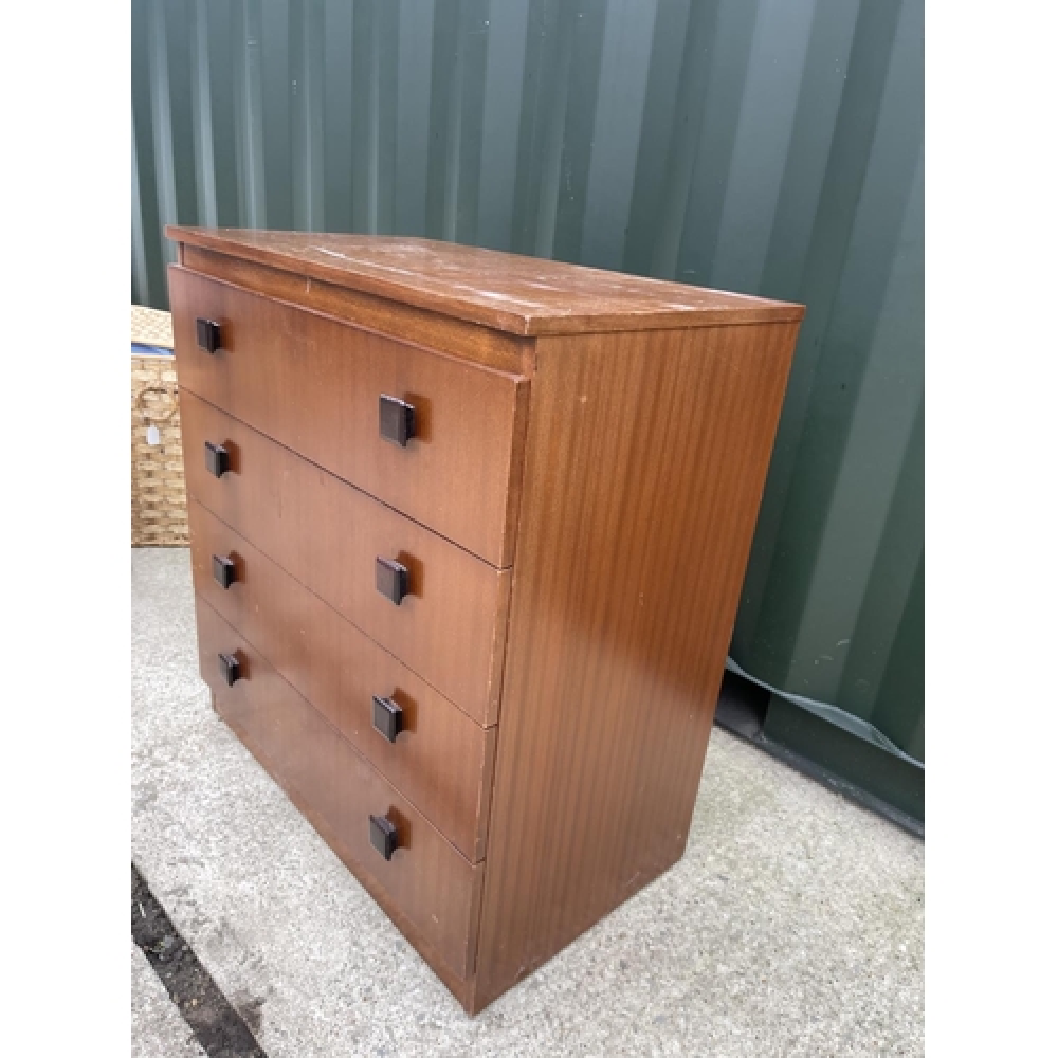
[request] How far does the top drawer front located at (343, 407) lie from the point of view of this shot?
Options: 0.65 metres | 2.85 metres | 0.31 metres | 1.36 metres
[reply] 1.36 metres
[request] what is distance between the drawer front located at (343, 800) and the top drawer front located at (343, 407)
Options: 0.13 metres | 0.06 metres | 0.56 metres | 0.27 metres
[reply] 0.56 metres
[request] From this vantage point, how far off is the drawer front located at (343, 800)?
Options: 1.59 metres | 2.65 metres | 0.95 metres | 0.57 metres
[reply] 1.59 metres
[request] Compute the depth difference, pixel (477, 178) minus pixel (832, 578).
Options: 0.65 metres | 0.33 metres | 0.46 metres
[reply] 0.33 metres
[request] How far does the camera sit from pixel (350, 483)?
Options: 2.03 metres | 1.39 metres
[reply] 1.39 metres
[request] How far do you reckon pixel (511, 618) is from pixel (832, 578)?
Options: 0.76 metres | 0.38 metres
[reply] 0.76 metres
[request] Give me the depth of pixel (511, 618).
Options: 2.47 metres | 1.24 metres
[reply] 1.24 metres
